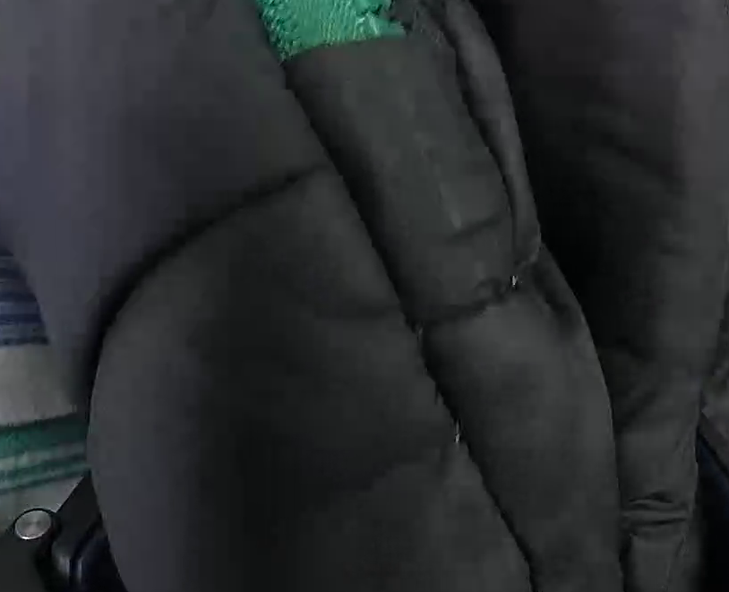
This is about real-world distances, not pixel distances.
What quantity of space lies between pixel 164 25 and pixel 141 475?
0.057 metres

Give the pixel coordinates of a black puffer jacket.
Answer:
(338, 196)

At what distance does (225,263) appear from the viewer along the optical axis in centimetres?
6.3

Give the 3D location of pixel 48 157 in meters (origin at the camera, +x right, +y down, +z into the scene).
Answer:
(-0.046, -0.019, 0.068)

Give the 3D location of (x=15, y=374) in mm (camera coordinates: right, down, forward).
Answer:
(-65, 15, 87)

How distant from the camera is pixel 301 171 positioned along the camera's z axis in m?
0.066

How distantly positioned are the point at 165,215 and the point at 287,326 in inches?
0.84

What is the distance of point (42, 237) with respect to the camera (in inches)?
2.81

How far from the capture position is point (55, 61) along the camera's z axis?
0.066m

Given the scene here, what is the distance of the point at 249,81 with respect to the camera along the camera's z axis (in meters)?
0.065

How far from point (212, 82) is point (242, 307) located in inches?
1.13

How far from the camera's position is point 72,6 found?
0.064 m

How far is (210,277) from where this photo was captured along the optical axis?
6.3 centimetres

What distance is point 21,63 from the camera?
0.223ft
